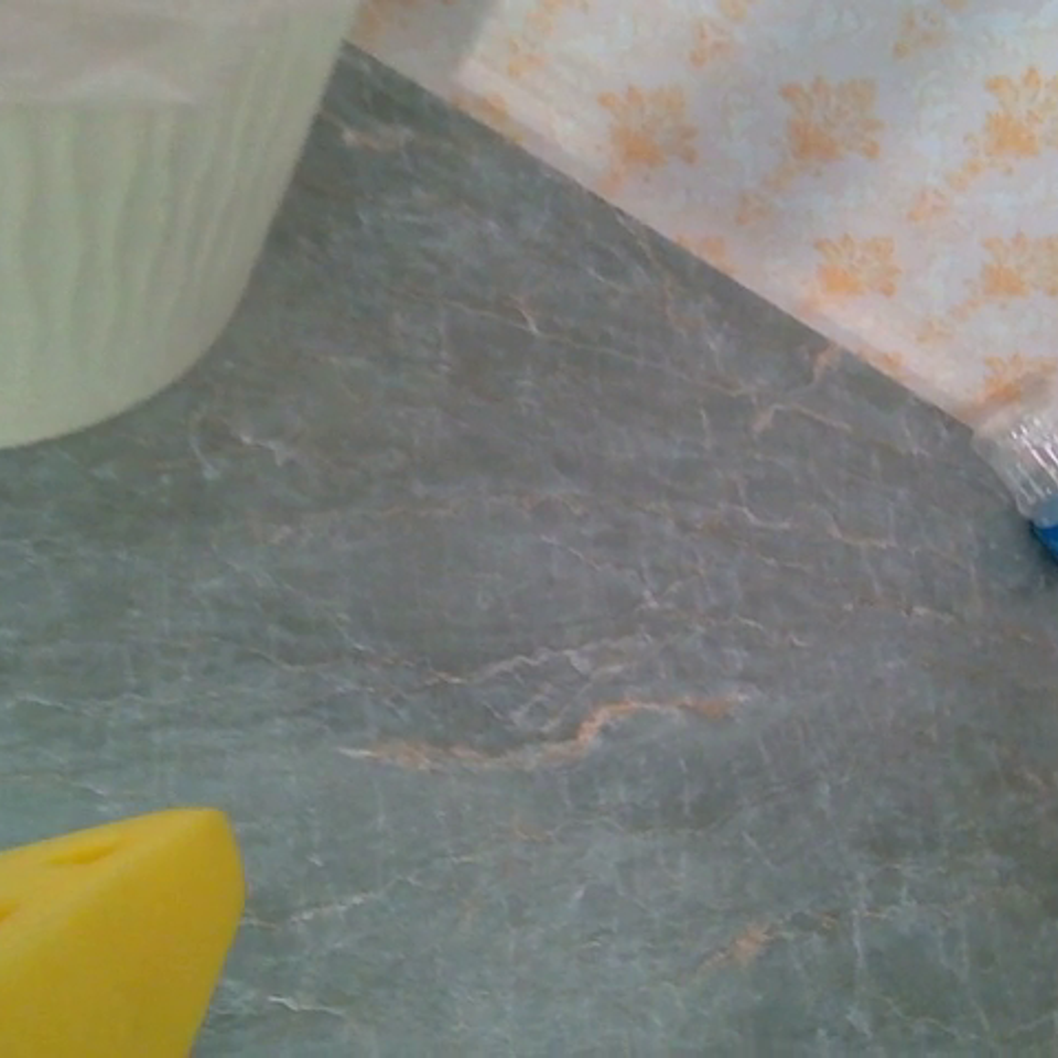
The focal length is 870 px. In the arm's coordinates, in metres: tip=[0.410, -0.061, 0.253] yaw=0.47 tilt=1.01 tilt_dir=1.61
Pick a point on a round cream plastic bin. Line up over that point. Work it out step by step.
Round cream plastic bin: at (117, 219)
Where the gripper would land: (263, 900)
Gap right in the picture ≈ -0.080 m
Gap up in the picture ≈ 0.146 m
Picture right, in the arm's axes = (cos(yaw), sin(yaw)) = (cos(0.47), sin(0.47)) = (0.892, 0.453)
Picture up, in the arm's axes = (-sin(yaw), cos(yaw)) = (-0.453, 0.892)
Move = gap right × picture right + gap up × picture up = -0.080 × (0.892, 0.453) + 0.146 × (-0.453, 0.892) = (-0.137, 0.094) m
Target = tip + move = (0.410, -0.061) + (-0.137, 0.094) = (0.273, 0.033) m
Distance to move = √((-0.137)² + 0.094²) = 0.166 m
Lined up before the move (within 0.02 m)? 0.166 ≥ 0.02, so no
